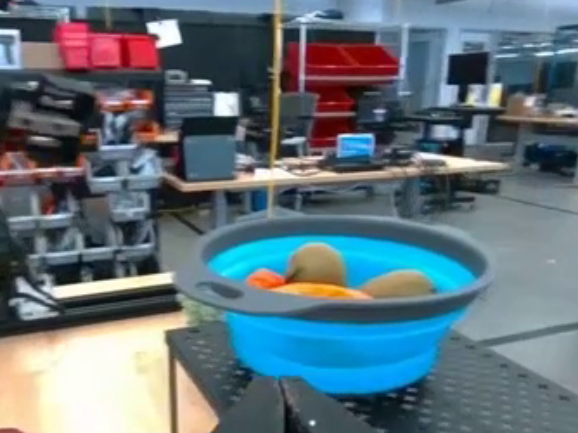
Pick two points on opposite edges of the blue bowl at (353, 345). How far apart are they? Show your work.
Actual size: about 14.2 cm
Edge pixels: (213, 305), (466, 305)
Size in the image = 466 - 213 = 253 px
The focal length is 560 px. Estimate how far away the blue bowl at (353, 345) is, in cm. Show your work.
Depth = focal length * actual size / size in the image = 560 * 14.2 / 253 = 31.4 cm
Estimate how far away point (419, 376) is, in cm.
36.7
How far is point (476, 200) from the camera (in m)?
5.30
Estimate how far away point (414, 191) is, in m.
3.12
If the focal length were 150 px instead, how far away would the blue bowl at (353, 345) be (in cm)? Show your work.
Depth = focal length * actual size / size in the image = 150 * 14.2 / 253 = 8.4 cm
